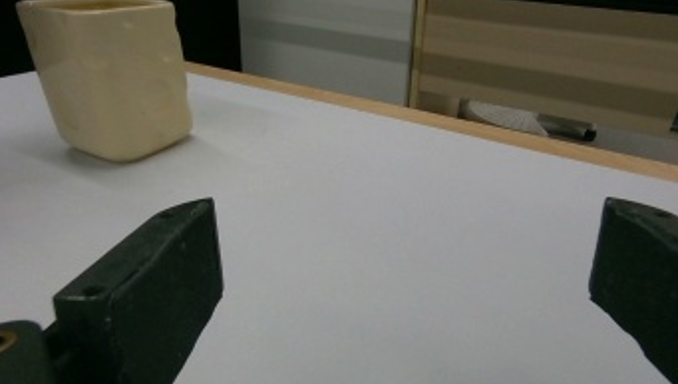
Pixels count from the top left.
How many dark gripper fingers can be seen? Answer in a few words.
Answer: Two gripper fingers
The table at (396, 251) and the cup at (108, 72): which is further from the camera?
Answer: cup
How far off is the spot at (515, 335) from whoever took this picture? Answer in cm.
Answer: 19.3
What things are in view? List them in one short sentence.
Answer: A cream-coloured cup stands on a white table with a wooden edge, with two dark gripper fingers in front and pale panels behind.
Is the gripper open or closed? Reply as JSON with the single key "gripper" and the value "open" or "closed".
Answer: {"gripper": "open"}
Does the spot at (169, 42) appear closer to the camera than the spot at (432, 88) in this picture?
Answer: yes
